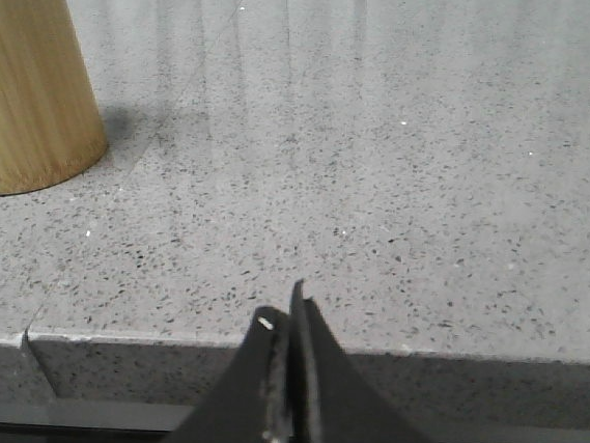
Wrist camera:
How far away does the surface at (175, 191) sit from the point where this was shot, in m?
0.256 m
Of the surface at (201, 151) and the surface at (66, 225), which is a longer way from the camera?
the surface at (201, 151)
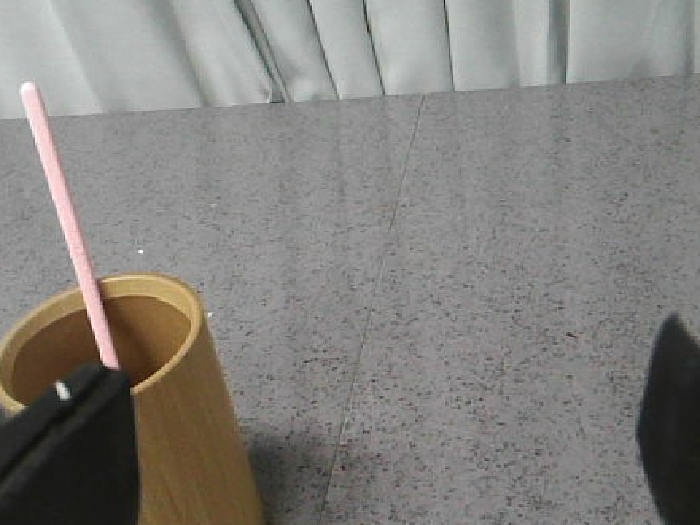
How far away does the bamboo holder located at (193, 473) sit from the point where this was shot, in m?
0.311 m
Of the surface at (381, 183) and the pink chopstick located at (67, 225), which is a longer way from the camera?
the surface at (381, 183)
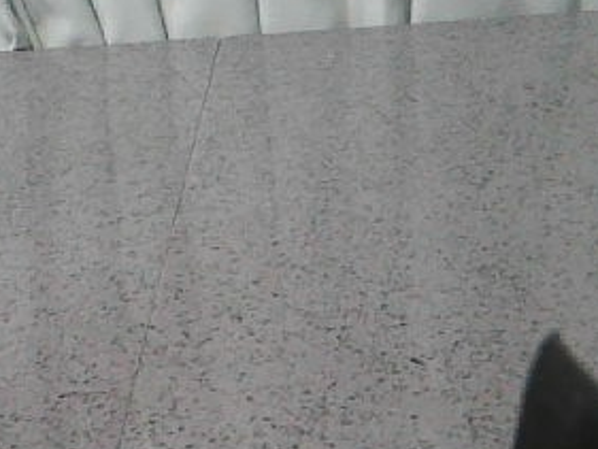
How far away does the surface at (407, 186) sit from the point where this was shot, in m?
0.590 m
